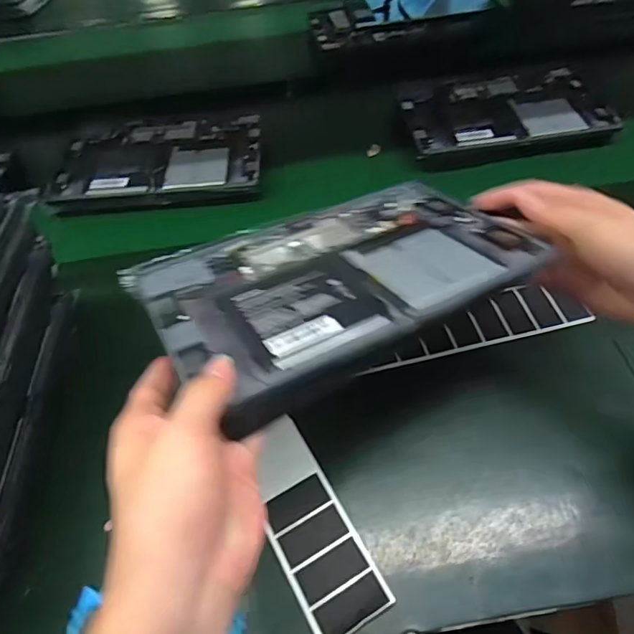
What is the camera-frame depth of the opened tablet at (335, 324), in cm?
34.8
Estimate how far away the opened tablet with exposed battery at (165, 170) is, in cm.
62.1
